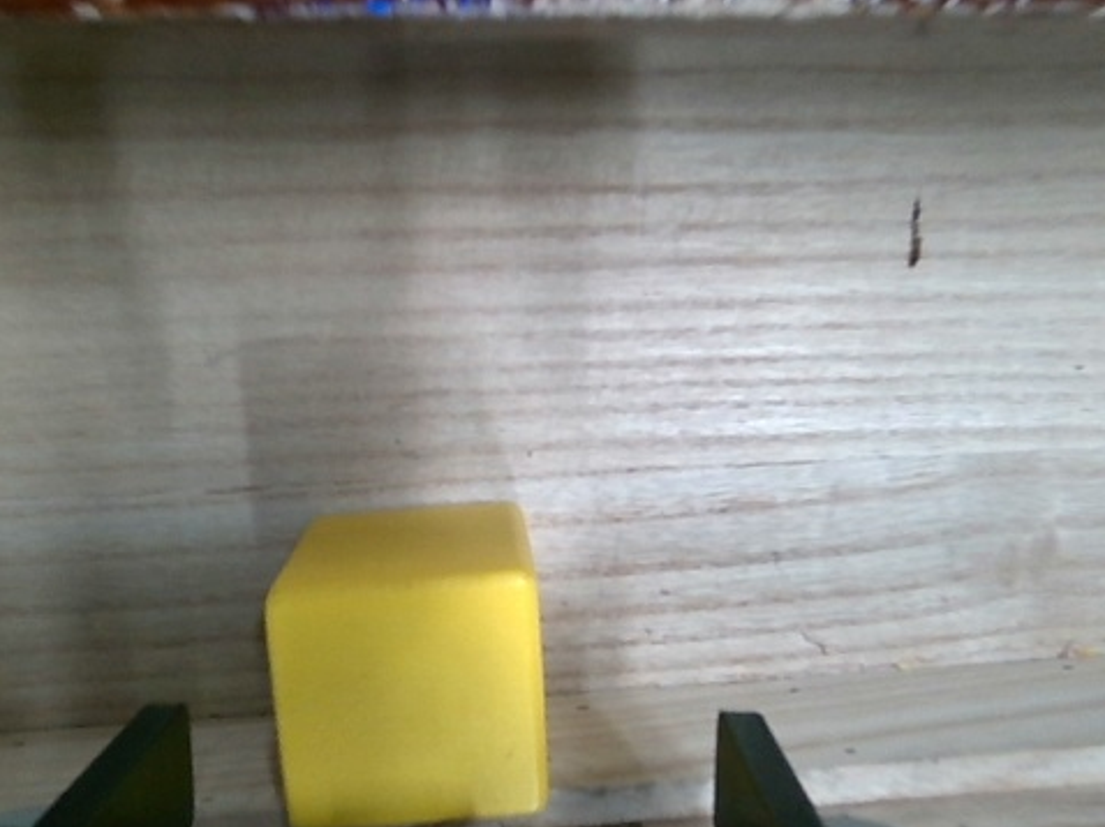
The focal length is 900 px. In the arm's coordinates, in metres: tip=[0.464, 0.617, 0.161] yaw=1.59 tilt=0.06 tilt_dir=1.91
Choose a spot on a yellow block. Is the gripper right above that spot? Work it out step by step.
Yellow block: pixel (408, 664)
Spot straight below the gripper: (462, 733)
Gap right in the image ≈ -0.010 m
Gap up in the image ≈ 0.015 m
Image right, in the arm's axes = (cos(yaw), sin(yaw)) = (cos(1.59), sin(1.59)) = (-0.019, 1.000)
Image up, in the arm's axes = (-sin(yaw), cos(yaw)) = (-1.000, -0.019)
Move = gap right × image right + gap up × image up = -0.010 × (-0.019, 1.000) + 0.015 × (-1.000, -0.019) = (-0.015, -0.010) m
Target = tip + move = (0.464, 0.617) + (-0.015, -0.010) = (0.449, 0.607) m
Length of the move = √((-0.015)² + (-0.010)²) = 0.018 m
Lined up (within 0.02 m)? 0.018 < 0.02, so yes
